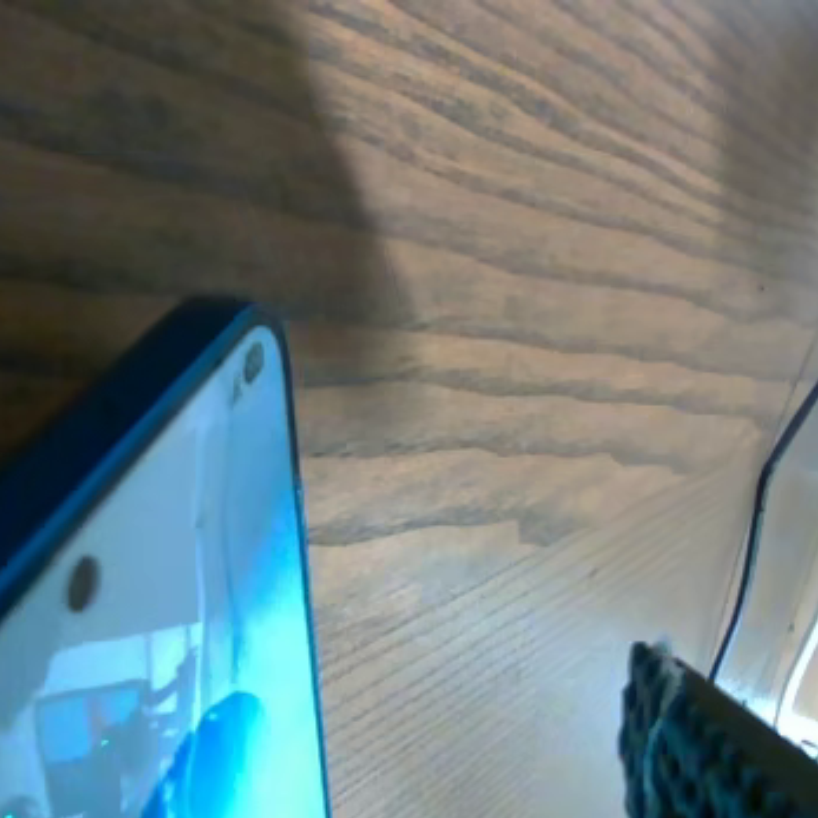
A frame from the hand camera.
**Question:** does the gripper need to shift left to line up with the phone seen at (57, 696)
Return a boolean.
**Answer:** True

